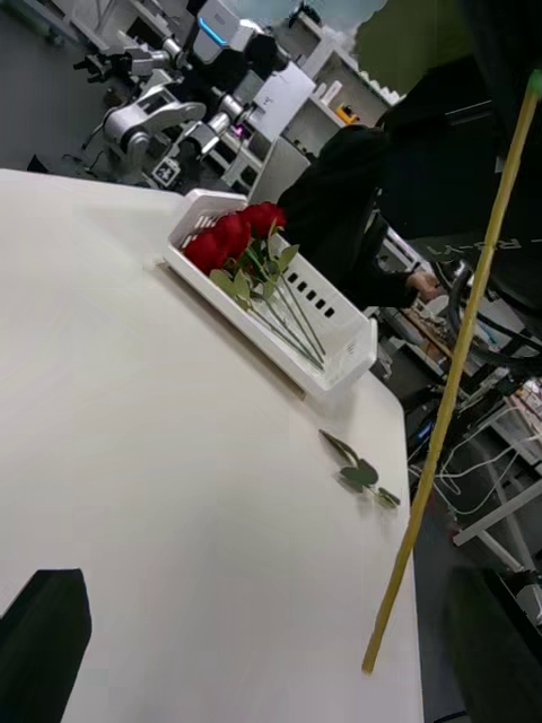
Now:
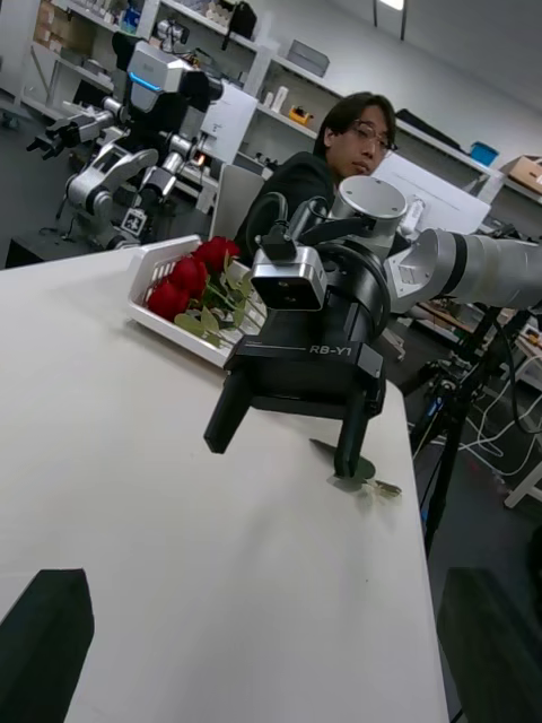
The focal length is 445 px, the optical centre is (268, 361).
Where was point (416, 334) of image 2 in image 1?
[404, 358]
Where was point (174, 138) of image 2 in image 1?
[227, 98]
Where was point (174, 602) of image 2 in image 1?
[179, 567]
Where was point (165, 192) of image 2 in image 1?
[204, 150]
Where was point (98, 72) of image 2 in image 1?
[157, 14]
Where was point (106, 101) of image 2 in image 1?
[166, 41]
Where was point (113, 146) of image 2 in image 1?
[163, 89]
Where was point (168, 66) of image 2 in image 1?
[240, 22]
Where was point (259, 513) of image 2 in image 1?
[268, 493]
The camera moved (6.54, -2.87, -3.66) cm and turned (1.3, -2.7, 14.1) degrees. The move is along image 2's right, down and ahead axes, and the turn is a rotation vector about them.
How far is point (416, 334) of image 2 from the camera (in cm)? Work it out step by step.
Match in image 1: (404, 358)
Lens distortion: small
Without the rotation = (404, 358) rotated by (-1.3, 2.7, -14.1) degrees = (423, 332)
Disparity in x = 423 - 416 = 7 px, too small to triangulate
Depth by eye ≈ 535.7 cm
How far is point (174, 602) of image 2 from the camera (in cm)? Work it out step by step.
Match in image 1: (179, 567)
Lens distortion: small
Without the rotation = (179, 567) rotated by (-1.3, 2.7, -14.1) degrees = (254, 591)
Disparity in x = 254 - 174 = 80 px
Pixels from centre = 254 - 268 = -14 px
Depth = (focal length * move right - pixels from centre * move ahead) / disparity = (445 * 6.54 - (-14) * (-3.66)) / 80 = (2910.3 - 51.24) / 80 = 2859.06 / 80 = 35.7 cm
